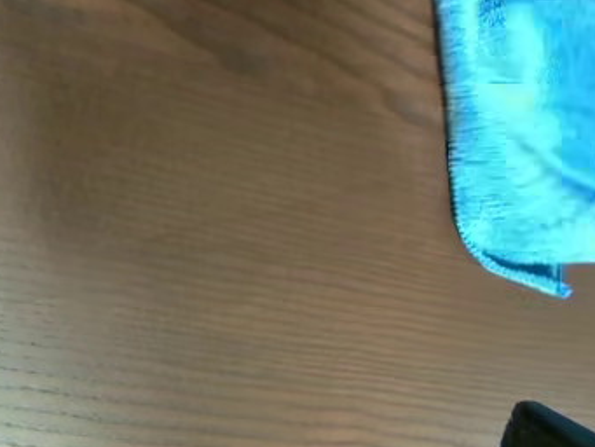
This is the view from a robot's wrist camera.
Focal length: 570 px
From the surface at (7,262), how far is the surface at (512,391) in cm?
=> 26
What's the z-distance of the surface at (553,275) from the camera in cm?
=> 32
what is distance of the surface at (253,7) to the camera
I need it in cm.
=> 23
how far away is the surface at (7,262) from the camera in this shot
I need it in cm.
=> 20
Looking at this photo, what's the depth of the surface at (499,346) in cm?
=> 31
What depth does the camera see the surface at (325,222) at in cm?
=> 26
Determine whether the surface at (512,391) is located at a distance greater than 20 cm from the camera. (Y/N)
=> Y
